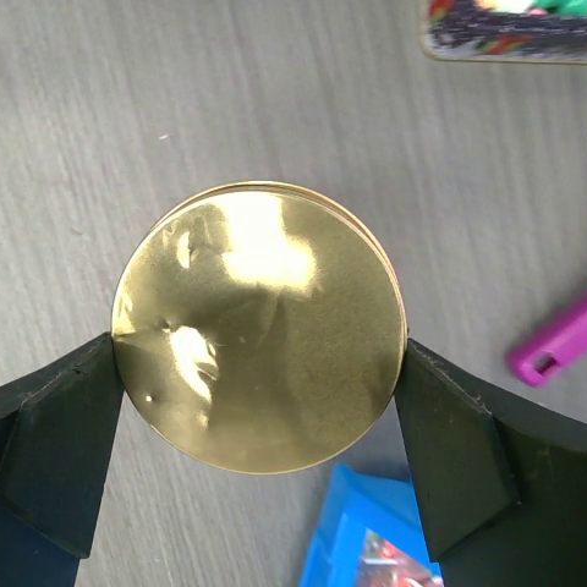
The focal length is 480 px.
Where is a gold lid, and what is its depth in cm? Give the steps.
Position in the image: (261, 323)
Edges: (114, 346), (403, 309)
Apparent size = sqrt((403 - 114)^2 + (346 - 309)^2) = 291 px
Actual size: about 7.9 cm
Depth = focal length * actual size / apparent size = 480 * 7.9 / 291 = 13.0 cm
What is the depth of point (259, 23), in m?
0.266
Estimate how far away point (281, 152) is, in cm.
27.3
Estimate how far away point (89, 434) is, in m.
0.116
